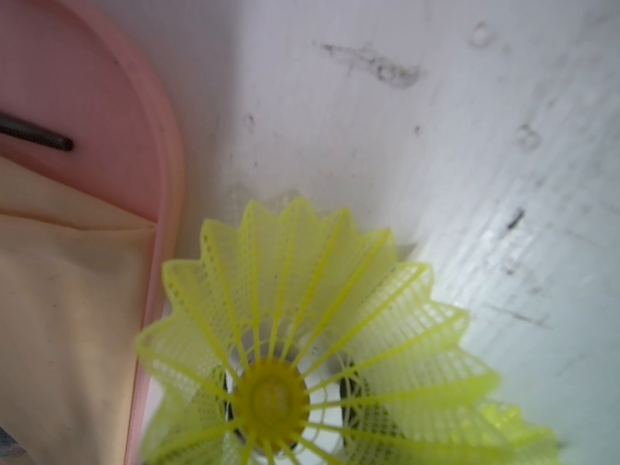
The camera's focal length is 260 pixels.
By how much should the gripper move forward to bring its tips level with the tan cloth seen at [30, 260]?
about 2.0 cm
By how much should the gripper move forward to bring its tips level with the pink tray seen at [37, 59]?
about 1.7 cm
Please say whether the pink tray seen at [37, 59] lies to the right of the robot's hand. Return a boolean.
false
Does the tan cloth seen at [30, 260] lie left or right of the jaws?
left
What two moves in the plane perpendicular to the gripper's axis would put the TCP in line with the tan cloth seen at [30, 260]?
left by 9.5 cm, up by 3.5 cm
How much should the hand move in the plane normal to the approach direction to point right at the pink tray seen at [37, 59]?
left by 6.5 cm, up by 9.5 cm
